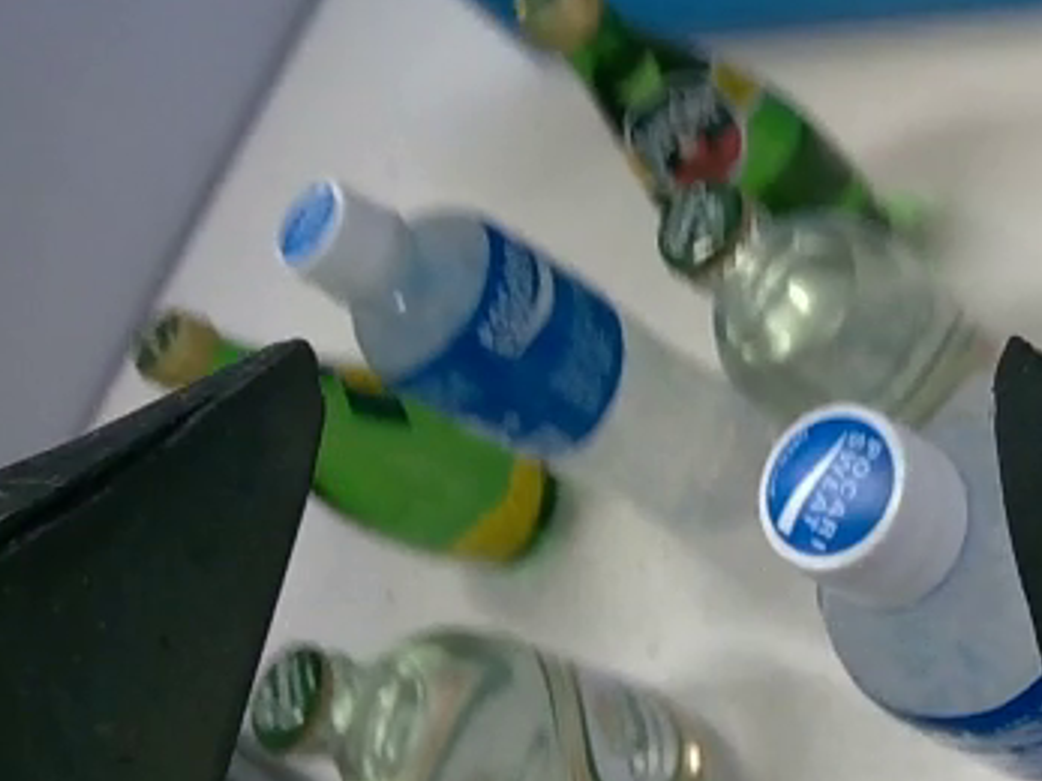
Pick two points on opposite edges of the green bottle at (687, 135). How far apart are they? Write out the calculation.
Real size ≈ 5.2 cm
Edge pixels: (651, 193), (732, 67)
Size in pixels = √((732 - 651)² + (193 - 67)²) = 150 px
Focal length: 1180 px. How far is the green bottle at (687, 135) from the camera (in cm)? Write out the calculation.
Depth = focal length · real size / size in pixels = 1180 · 5.2 / 150 = 40.9 cm
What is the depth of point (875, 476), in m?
0.193
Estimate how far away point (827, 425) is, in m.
0.203
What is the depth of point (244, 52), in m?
0.913
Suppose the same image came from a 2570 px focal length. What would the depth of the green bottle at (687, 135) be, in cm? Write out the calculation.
Depth = focal length · real size / size in pixels = 2570 · 5.2 / 150 = 89.1 cm
